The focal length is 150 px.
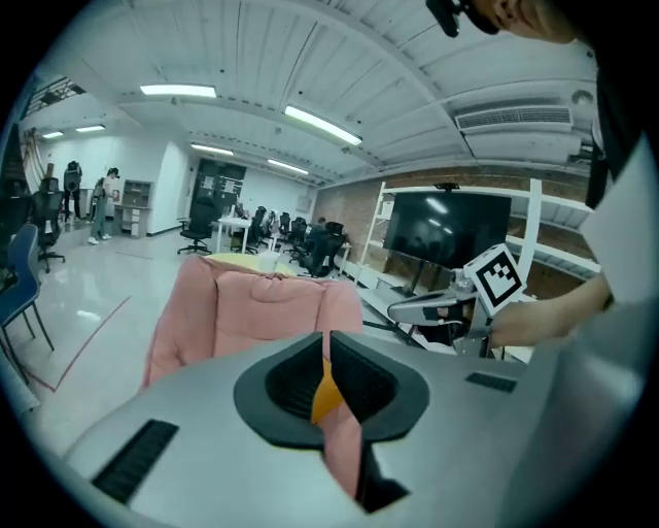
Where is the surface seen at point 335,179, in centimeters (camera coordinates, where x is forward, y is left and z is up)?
(463.5, -23.2, 251.5)

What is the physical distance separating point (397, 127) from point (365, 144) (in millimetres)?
904

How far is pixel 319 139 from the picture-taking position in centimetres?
277.2

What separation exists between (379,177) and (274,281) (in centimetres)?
361.9

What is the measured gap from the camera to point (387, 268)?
223.7cm

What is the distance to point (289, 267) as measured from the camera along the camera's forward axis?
125.45 inches

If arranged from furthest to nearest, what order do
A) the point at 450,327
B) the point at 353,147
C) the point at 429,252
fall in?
the point at 353,147 > the point at 429,252 > the point at 450,327

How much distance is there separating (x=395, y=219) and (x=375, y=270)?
865mm

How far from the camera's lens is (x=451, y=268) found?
1142 millimetres

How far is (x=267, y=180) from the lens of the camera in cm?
442.1

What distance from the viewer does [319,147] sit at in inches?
124.00

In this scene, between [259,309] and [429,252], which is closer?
[259,309]

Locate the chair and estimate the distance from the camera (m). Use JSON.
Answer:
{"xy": [257, 308], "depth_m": 0.465}

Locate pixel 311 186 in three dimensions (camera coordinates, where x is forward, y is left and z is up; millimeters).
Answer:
(4969, 557, 2466)

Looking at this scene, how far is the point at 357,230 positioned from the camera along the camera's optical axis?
143.08 inches

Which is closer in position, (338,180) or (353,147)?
(353,147)

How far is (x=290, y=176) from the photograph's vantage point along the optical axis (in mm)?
4539

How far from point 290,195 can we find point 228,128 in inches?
105.83
